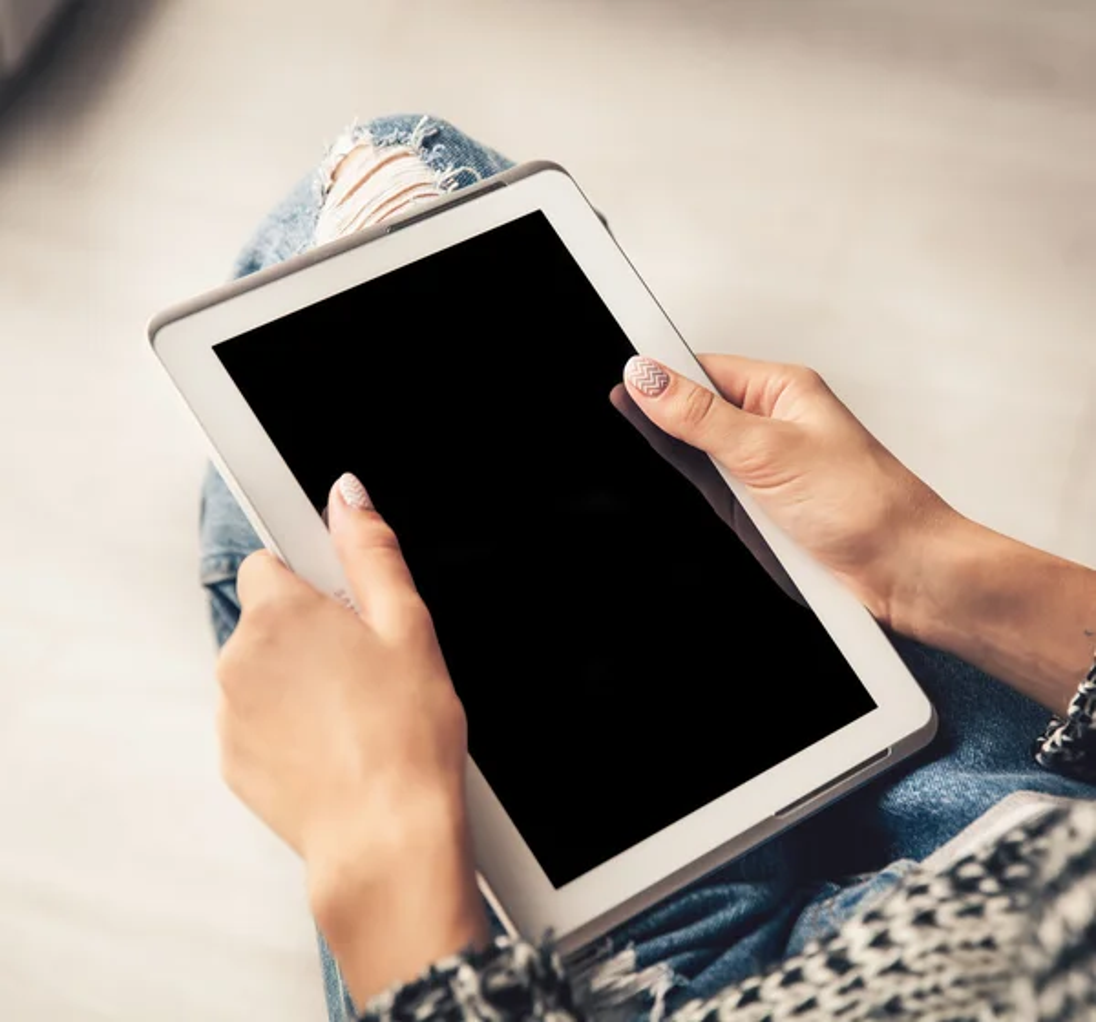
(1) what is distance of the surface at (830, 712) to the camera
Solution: 19.3 inches
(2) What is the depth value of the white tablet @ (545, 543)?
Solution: 19.2 inches
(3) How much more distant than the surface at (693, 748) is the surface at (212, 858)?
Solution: 7.7 inches
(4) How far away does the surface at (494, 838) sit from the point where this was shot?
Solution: 17.8 inches
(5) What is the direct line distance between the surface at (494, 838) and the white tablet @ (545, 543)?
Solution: 3.8 inches
